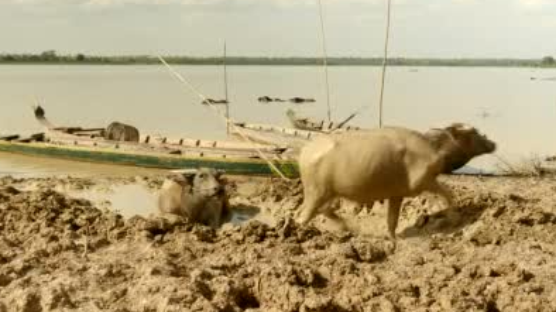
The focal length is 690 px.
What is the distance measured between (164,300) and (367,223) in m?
4.47

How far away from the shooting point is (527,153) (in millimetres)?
17343

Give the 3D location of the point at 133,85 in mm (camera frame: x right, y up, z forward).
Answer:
(-12160, 5924, 58756)

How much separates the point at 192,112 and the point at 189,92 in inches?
698

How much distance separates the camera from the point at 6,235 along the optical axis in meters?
7.00

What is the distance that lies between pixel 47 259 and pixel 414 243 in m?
3.47

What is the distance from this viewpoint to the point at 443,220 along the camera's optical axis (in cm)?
816

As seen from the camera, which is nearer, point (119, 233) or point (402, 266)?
point (402, 266)

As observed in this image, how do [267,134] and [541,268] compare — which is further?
[267,134]

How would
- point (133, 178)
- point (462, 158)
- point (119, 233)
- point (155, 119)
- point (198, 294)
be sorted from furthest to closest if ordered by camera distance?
point (155, 119) → point (133, 178) → point (462, 158) → point (119, 233) → point (198, 294)

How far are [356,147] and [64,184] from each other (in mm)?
6659

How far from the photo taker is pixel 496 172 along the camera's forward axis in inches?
554

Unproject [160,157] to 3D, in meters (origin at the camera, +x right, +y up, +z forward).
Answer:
(-2.27, -0.03, 13.43)

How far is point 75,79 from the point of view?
227ft

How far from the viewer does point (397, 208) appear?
7649 millimetres

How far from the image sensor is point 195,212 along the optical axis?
883 centimetres

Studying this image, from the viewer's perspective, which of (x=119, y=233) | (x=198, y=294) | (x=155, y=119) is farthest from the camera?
(x=155, y=119)

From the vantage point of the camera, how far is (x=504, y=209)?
8.11 meters

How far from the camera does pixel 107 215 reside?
26.9 ft

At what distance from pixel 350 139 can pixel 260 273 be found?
2.35 m

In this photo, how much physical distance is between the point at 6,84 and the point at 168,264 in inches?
2149

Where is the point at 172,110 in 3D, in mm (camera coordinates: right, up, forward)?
(-4764, 2043, 31602)
